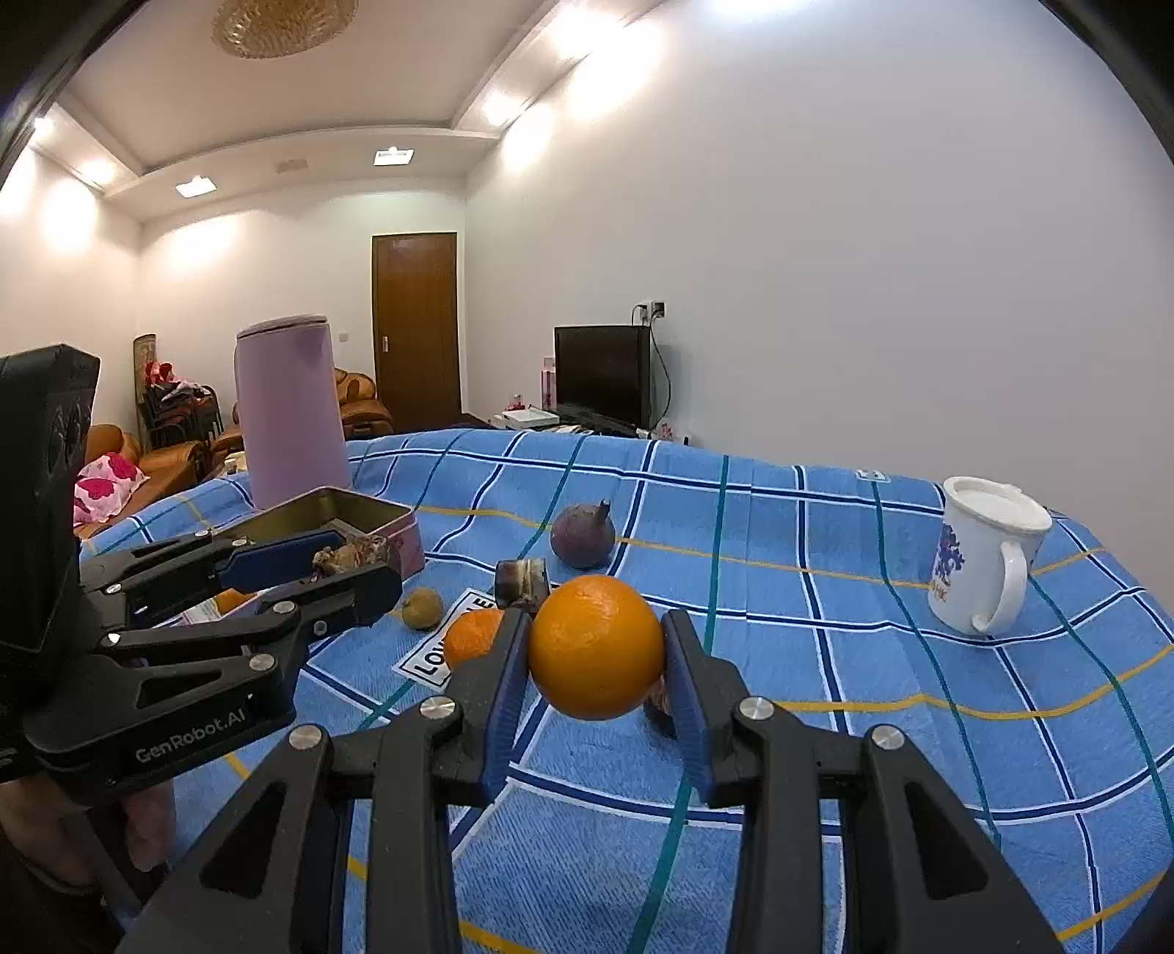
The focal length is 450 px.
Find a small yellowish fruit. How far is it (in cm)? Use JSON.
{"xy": [424, 607], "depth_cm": 26.8}
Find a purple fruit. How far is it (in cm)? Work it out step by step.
Location: (584, 536)
Edges: (550, 543), (616, 533)
Apparent size = sqrt((616 - 550)^2 + (543 - 533)^2) = 67 px
True size: about 5.1 cm
Depth = focal length * true size / apparent size = 450 * 5.1 / 67 = 34.3 cm
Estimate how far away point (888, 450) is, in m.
1.107
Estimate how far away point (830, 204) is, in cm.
102.5
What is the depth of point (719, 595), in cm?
30.8
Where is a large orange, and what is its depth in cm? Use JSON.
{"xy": [596, 657], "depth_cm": 10.1}
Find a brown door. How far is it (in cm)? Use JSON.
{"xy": [415, 331], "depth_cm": 399.7}
